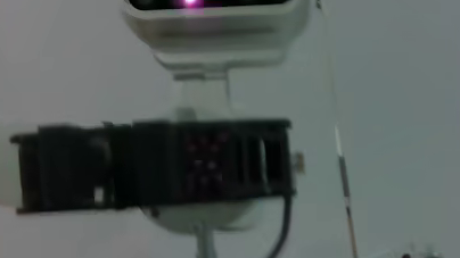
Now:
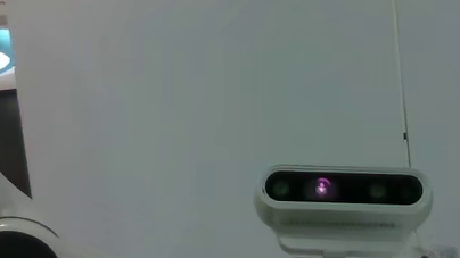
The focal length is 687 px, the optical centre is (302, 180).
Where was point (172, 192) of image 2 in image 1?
[75, 67]
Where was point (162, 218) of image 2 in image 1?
[67, 96]
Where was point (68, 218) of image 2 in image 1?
out of view
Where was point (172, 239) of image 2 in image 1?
[80, 117]
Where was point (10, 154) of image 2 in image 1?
out of view
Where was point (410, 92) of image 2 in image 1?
out of view
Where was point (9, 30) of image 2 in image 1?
out of view
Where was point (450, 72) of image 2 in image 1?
out of view
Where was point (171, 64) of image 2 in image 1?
out of view
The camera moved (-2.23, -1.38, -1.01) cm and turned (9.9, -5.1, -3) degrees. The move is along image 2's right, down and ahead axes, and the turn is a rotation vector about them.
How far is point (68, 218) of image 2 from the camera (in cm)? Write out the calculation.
Match in image 1: out of view, so can't triangulate
Depth by eye ~ 72.0 cm
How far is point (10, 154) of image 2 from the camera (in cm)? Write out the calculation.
Match in image 1: out of view, so can't triangulate
Depth by eye ~ 390.6 cm
